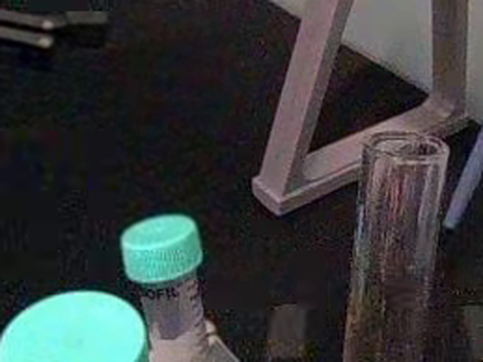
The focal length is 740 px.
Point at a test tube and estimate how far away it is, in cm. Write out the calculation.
Location: (403, 165)
Endpoints: (350, 304), (426, 311)
Span in the image = √((426 - 350)² + (311 - 304)²) = 76 px
True span ≈ 1.5 cm
Depth = focal length × true span / span in the image = 740 × 1.5 / 76 = 14.6 cm
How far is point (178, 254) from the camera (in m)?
0.201
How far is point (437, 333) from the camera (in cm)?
34.7
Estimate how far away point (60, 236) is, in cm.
37.9
